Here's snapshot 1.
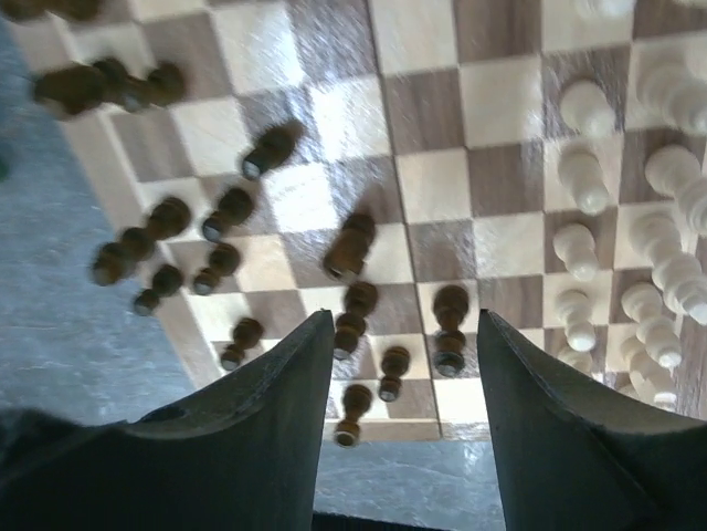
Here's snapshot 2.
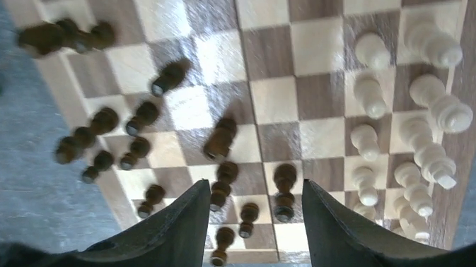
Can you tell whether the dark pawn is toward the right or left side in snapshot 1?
left
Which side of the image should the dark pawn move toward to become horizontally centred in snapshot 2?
right
